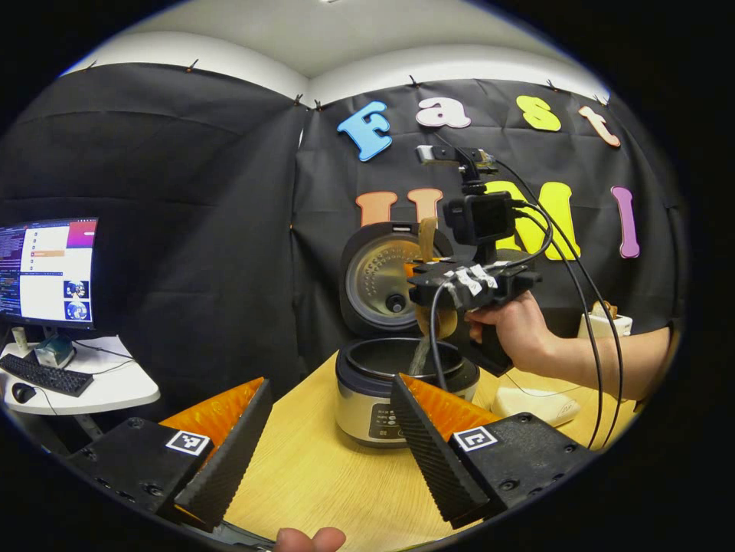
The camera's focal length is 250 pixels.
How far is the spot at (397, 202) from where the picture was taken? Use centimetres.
84.8 centimetres
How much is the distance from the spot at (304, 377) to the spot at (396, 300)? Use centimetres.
76.3 centimetres
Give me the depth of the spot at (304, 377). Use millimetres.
984 millimetres
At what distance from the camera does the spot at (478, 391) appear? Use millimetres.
476 millimetres
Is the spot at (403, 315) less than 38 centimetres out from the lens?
No
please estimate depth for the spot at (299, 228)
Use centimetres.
93.1 centimetres
